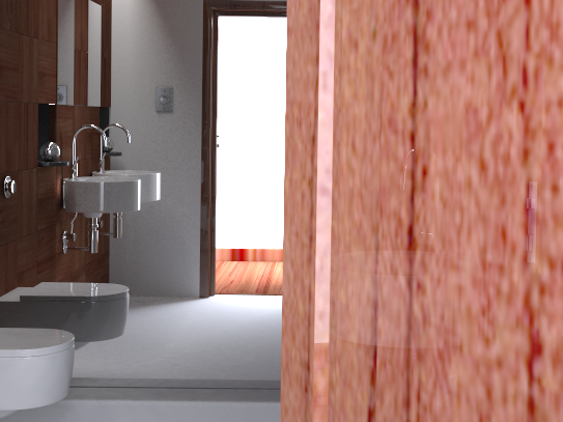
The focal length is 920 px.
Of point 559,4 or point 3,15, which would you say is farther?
point 3,15

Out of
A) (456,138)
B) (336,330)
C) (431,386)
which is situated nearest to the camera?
(456,138)

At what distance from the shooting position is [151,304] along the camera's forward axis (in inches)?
148

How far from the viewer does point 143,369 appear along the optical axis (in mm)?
3781

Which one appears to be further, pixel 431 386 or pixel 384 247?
pixel 384 247

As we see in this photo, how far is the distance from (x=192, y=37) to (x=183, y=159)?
1.58 feet

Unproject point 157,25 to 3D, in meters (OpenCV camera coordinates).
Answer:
(-0.49, -0.73, 3.64)

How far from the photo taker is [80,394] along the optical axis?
3.71 m

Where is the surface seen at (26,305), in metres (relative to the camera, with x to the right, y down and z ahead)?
(-1.01, 0.37, 3.77)

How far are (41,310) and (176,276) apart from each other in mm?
553

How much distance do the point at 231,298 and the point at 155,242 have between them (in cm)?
38

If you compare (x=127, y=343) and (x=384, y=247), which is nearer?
(x=384, y=247)

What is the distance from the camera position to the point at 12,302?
3775 millimetres

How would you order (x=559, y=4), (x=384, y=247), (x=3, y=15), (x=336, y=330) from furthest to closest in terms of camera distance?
(x=3, y=15) → (x=336, y=330) → (x=384, y=247) → (x=559, y=4)

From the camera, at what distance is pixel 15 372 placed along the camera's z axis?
10.4ft

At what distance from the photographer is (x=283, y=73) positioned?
3639 mm

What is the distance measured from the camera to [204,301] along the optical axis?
3.74 metres

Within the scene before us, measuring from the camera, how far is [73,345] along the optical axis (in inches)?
131

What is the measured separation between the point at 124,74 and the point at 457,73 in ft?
10.2

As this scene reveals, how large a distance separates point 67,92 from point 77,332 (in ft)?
3.14

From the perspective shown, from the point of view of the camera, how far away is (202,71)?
3650 mm

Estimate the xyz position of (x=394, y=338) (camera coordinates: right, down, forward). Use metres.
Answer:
(0.10, 0.11, 0.79)

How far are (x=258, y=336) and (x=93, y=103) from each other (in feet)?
3.74
